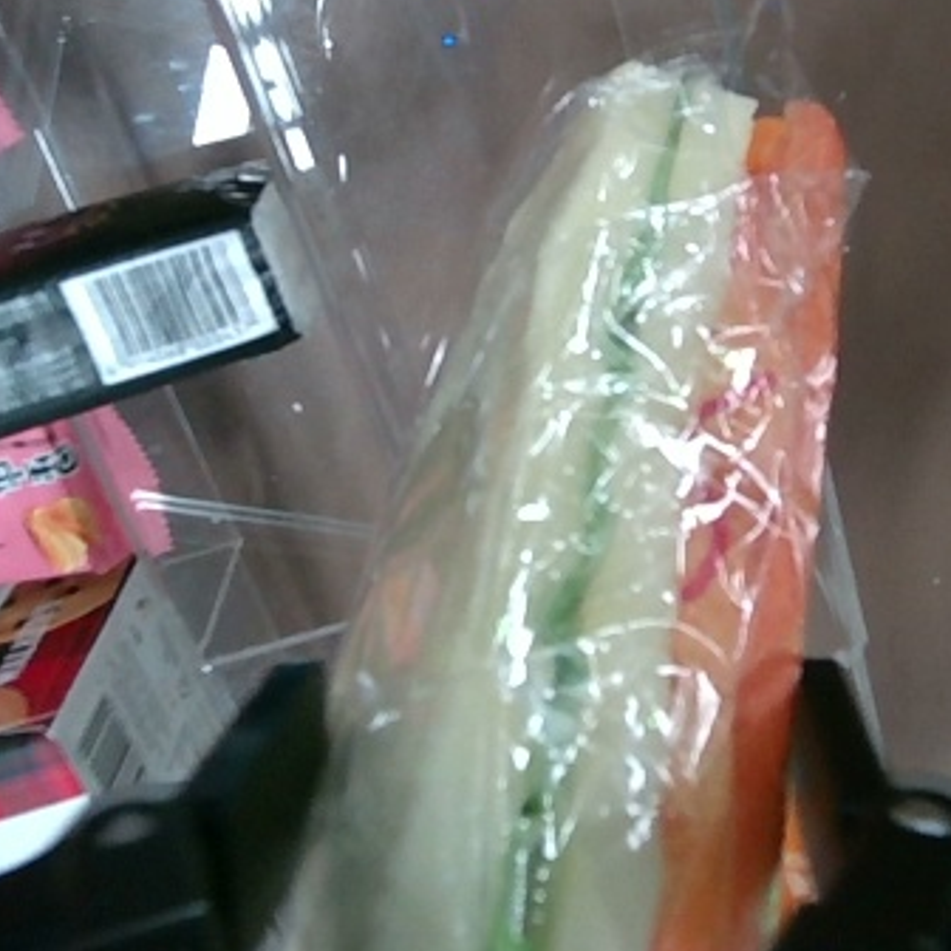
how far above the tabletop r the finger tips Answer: The drop is 20.0 cm.
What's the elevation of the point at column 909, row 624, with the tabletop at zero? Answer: It's 0.0 cm up.
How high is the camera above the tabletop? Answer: It's 32.6 cm up.
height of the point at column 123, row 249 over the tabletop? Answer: It's 13.9 cm up.
